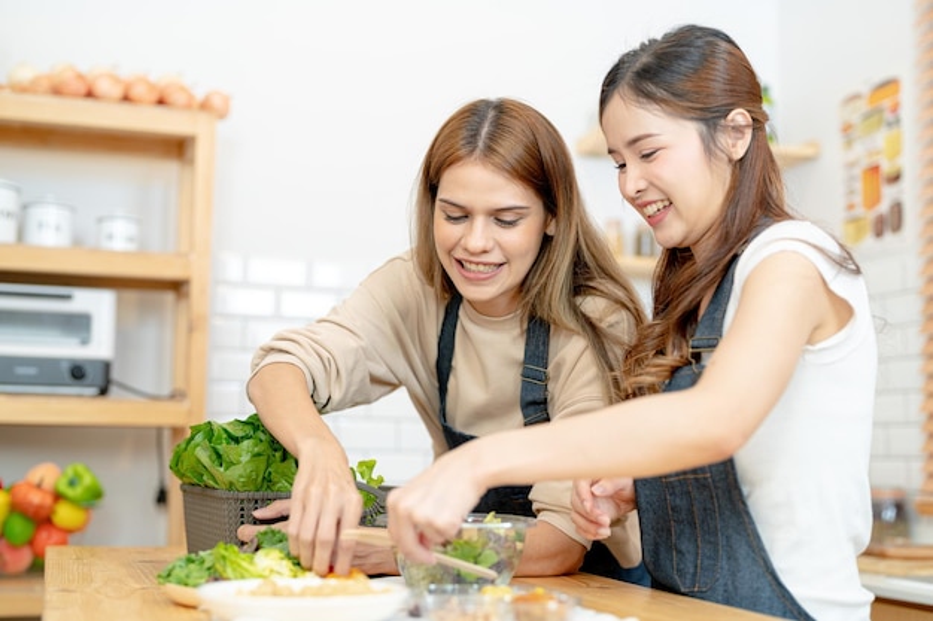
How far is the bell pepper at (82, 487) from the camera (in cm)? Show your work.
Edges: (60, 473), (102, 498)
True size ≈ 14.4 cm
Size in the image = √((102 − 60)² + (498 − 473)²) = 49 px
Focal length ≈ 1160 px
Distance from the camera = focal length × true size / size in the image = 1160 × 14.4 / 49 = 340.9 cm
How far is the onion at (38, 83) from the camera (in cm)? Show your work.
Edges: (26, 84), (53, 84)
True size ≈ 8.3 cm
Size in the image = 53 − 26 = 27 px
Distance from the camera = focal length × true size / size in the image = 1160 × 8.3 / 27 = 356.6 cm
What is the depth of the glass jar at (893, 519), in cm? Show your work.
Edges: (890, 488), (890, 542)
True size ≈ 16.1 cm
Size in the image = 542 − 488 = 54 px
Distance from the camera = focal length × true size / size in the image = 1160 × 16.1 / 54 = 345.9 cm
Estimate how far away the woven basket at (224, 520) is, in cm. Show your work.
Edges: (181, 486), (289, 496)
True size ≈ 15.5 cm
Size in the image = √((289 − 181)² + (496 − 486)²) = 108 px
Distance from the camera = focal length × true size / size in the image = 1160 × 15.5 / 108 = 166.5 cm
